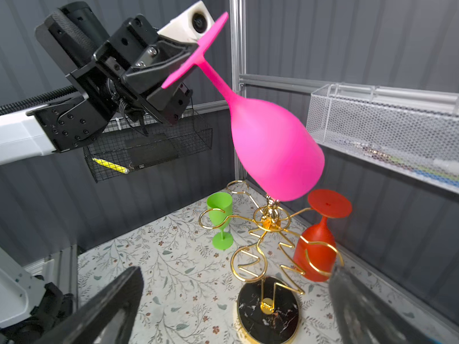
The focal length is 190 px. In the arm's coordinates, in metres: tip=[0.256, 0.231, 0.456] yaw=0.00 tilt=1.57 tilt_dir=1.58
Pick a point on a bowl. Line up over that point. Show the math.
Bowl: pixel (271, 145)
Spot straight below the gripper: below the image
Gap right in the image ≈ 0.036 m
Gap up in the image ≈ 0.111 m
Image right, in the arm's axes = (cos(yaw), sin(yaw)) = (cos(0.00), sin(0.00)) = (1.000, 0.000)
Image up, in the arm's axes = (-sin(yaw), cos(yaw)) = (0.000, 1.000)
Move = gap right × image right + gap up × image up = 0.036 × (1.000, 0.000) + 0.111 × (0.000, 1.000) = (0.036, 0.111) m
Target = tip + move = (0.256, 0.231) + (0.036, 0.111) = (0.292, 0.342) m
Distance to move = √(0.036² + 0.111²) = 0.117 m
Lined up already (within 0.02 m)? 0.117 ≥ 0.02, so no
